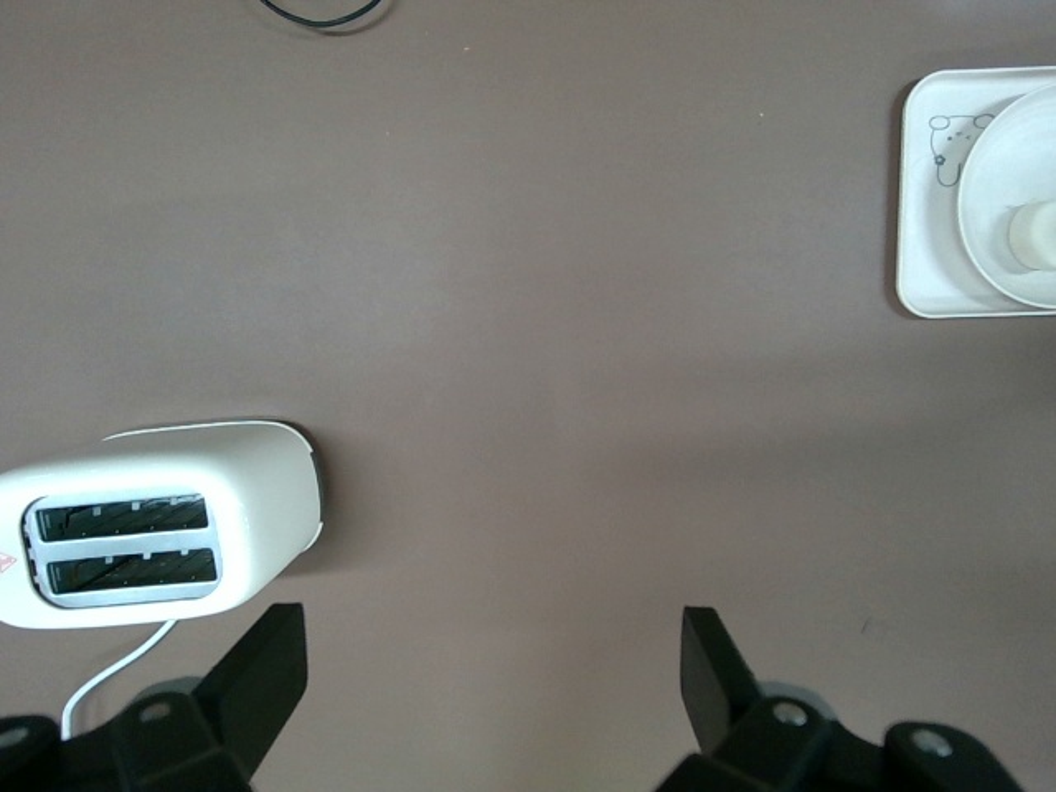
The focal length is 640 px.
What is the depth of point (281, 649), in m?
0.137
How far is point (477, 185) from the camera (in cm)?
59.0
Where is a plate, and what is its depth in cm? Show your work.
Pixel: (1010, 165)
Edges: (1006, 108), (1006, 294)
Apparent size = 294 − 108 = 186 px
True size ≈ 16.5 cm
Depth = focal length × true size / apparent size = 640 × 16.5 / 186 = 56.8 cm
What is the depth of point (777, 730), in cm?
10.0
